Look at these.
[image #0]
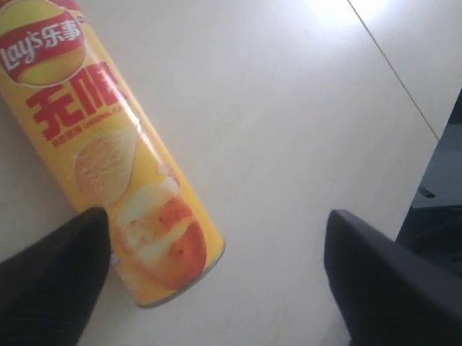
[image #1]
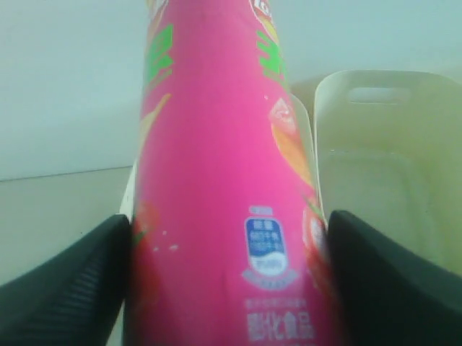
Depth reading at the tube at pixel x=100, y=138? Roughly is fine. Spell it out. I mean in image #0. Two hundred five millimetres
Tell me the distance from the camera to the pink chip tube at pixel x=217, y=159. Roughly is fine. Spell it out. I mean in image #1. Ninety-eight millimetres
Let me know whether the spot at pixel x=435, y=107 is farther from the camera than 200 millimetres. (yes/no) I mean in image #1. Yes
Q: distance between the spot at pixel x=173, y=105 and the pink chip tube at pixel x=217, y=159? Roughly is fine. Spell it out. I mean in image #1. Twenty-six millimetres
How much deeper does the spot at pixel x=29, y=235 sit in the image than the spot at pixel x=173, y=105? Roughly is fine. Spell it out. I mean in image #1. Three hundred fifty-two millimetres
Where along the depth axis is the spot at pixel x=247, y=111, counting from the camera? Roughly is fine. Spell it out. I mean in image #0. Three hundred forty-three millimetres
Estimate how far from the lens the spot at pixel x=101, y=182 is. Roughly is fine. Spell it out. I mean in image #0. Two hundred six millimetres
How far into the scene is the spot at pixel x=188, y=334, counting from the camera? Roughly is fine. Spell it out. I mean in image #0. Two hundred seventy-two millimetres
